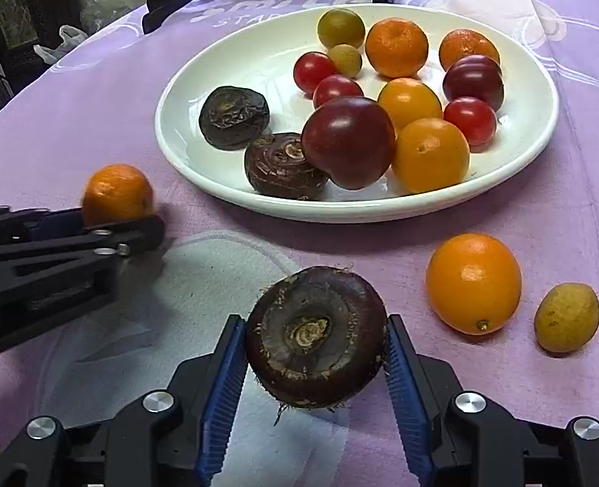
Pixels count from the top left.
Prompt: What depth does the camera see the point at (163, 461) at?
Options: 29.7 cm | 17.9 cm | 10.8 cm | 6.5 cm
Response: 6.5 cm

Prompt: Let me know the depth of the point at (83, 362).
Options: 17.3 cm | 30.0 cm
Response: 17.3 cm

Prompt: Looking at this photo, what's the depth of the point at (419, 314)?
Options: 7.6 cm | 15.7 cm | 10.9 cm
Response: 15.7 cm

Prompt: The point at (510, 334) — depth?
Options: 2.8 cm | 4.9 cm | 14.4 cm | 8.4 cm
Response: 14.4 cm

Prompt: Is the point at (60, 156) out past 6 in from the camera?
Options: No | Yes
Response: Yes

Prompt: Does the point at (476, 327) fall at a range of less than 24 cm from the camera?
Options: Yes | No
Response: Yes

